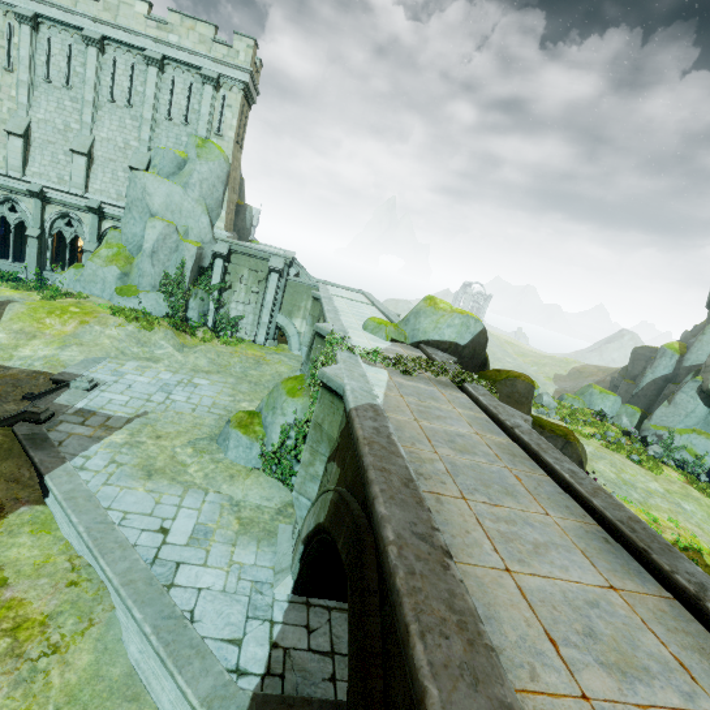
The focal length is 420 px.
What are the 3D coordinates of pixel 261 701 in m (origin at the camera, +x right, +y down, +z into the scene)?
(-1.60, 5.91, 6.75)

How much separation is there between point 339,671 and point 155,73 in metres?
29.3

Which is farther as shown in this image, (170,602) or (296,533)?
(296,533)

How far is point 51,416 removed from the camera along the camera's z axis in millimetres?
13018

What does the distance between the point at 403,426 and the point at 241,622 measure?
5.20 m

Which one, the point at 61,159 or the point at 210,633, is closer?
the point at 210,633

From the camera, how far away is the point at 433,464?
640cm

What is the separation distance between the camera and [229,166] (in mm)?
25474

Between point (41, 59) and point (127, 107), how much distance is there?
4.78 metres

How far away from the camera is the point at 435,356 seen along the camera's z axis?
45.9 ft

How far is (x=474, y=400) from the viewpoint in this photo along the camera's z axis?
33.9 feet

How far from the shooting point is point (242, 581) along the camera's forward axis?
9.07 m

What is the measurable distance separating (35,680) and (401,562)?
798cm

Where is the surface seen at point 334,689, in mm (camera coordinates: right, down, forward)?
(-388, 6167, 7350)

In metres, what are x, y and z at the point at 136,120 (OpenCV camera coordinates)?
(-12.75, -13.55, 24.52)

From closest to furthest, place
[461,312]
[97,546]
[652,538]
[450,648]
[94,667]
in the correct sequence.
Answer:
1. [450,648]
2. [652,538]
3. [94,667]
4. [97,546]
5. [461,312]

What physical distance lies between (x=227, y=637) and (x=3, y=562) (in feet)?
18.2

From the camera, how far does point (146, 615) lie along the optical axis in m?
7.63

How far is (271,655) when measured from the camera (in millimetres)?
7605

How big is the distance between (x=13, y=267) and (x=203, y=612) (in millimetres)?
27233

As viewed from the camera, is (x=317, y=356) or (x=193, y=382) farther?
(x=193, y=382)

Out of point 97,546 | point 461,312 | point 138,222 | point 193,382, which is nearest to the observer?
point 97,546

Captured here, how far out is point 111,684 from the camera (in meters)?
7.20
